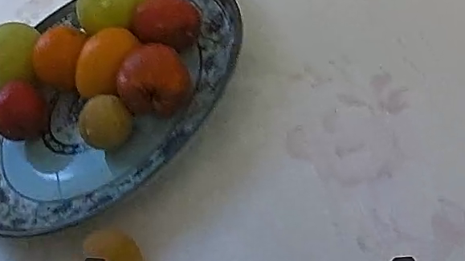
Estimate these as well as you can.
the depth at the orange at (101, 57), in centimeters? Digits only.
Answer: 22
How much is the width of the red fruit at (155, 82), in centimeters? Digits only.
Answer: 3
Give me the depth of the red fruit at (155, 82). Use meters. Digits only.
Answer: 0.20
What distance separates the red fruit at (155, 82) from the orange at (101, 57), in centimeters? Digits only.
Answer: 4
